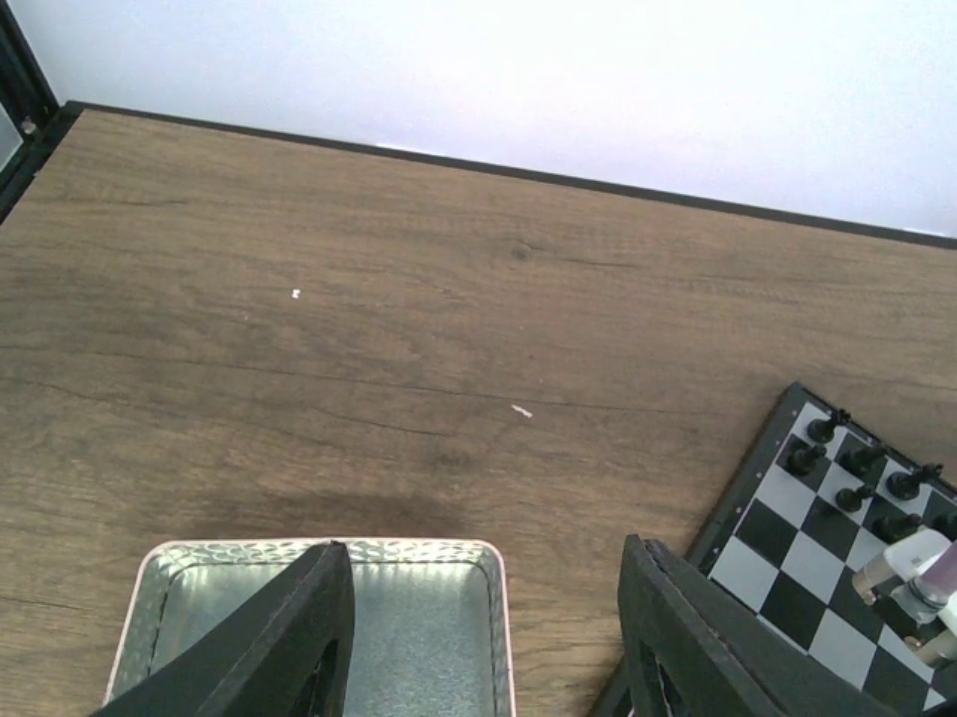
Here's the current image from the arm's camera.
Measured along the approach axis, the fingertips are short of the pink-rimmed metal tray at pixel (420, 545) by 17 centimetres.
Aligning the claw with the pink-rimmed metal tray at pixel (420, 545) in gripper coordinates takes 3 centimetres to the left and 14 centimetres down.
